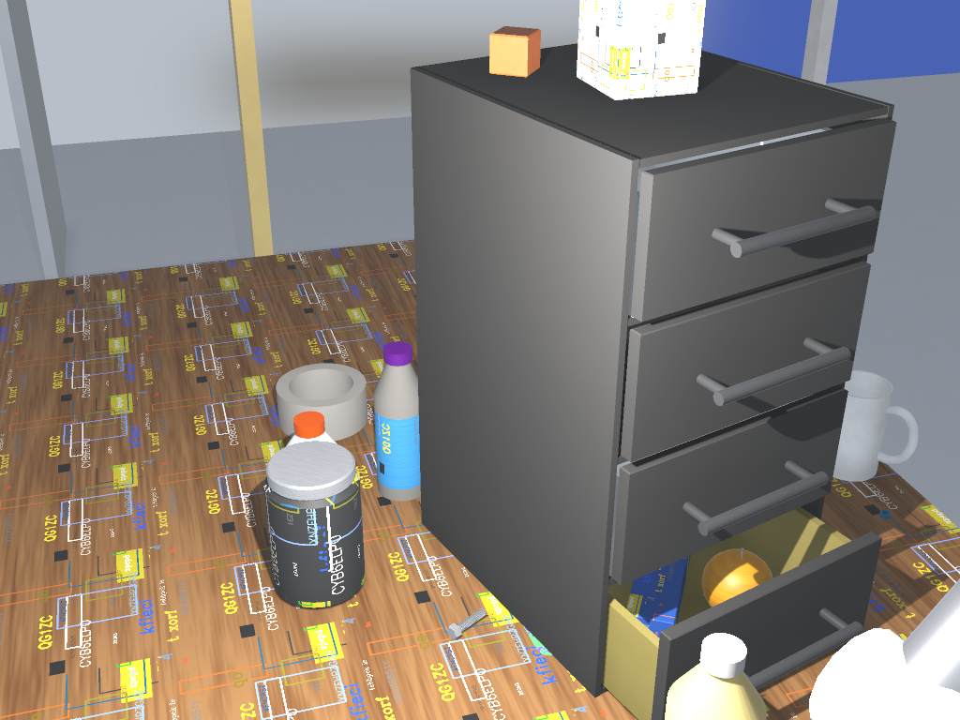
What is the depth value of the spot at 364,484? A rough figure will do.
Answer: Estimated at 124 cm.
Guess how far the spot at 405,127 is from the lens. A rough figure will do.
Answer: 551 cm from the camera.
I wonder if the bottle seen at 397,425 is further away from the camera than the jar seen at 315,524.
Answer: Yes.
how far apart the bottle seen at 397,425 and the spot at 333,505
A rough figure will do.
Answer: roughly 18 cm
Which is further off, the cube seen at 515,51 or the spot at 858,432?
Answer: The spot at 858,432, by depth.
